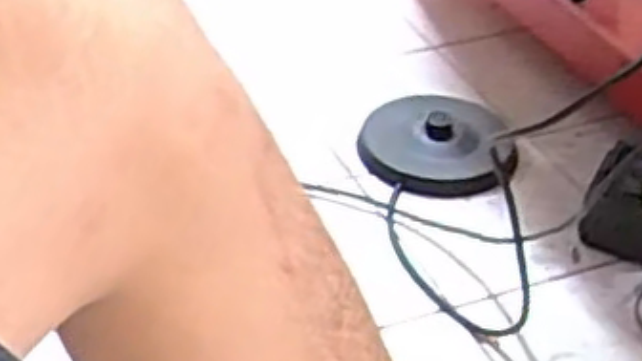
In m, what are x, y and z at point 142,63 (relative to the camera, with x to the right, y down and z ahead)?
(-0.056, -0.037, 0.363)

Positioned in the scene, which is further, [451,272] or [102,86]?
[451,272]

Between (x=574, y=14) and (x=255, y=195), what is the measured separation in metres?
1.081

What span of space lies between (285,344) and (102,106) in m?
0.162

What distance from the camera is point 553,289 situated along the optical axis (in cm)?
109.3

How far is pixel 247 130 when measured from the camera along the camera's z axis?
428 millimetres

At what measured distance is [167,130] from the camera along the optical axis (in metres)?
0.372

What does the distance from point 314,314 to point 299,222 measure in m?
0.043

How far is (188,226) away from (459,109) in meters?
0.934

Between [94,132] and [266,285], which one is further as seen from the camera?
[266,285]

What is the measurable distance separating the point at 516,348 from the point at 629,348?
0.335ft

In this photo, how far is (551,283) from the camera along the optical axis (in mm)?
1102

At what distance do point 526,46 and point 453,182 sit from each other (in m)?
0.379

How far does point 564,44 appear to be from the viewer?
156.4 cm

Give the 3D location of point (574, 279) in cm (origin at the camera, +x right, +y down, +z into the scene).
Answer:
(24.2, 9.5, 111.3)

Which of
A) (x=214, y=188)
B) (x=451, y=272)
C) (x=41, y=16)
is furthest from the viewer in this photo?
(x=451, y=272)

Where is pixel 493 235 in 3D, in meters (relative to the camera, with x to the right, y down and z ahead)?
(0.171, 0.055, 1.149)

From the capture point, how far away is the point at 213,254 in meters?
0.428

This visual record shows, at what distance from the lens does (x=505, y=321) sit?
106.8cm

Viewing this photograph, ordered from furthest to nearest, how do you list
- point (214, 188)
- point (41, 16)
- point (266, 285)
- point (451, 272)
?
point (451, 272) → point (266, 285) → point (214, 188) → point (41, 16)

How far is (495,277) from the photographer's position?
3.578ft

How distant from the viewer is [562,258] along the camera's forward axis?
114.1 centimetres

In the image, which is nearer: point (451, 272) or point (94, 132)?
point (94, 132)
